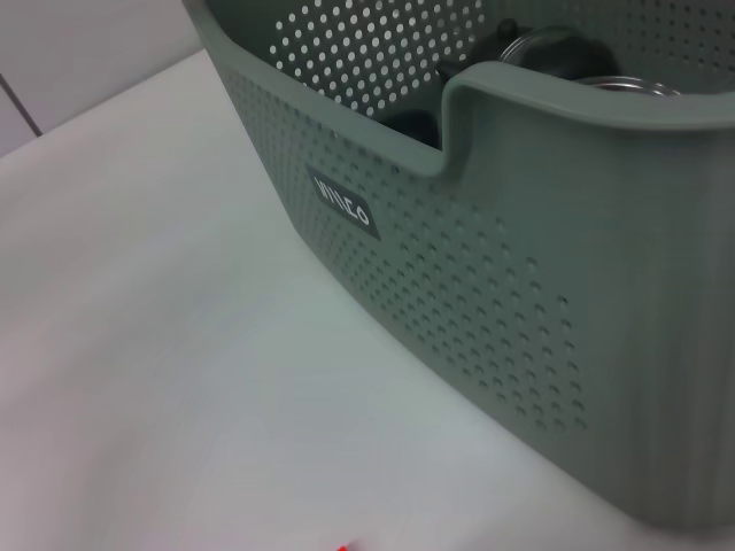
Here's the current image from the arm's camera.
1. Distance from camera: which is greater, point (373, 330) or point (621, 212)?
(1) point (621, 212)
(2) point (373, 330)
2
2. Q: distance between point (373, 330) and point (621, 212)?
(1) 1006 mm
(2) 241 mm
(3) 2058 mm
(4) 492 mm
2
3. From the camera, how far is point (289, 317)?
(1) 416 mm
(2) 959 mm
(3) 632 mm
1
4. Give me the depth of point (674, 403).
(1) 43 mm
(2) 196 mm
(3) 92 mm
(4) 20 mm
2
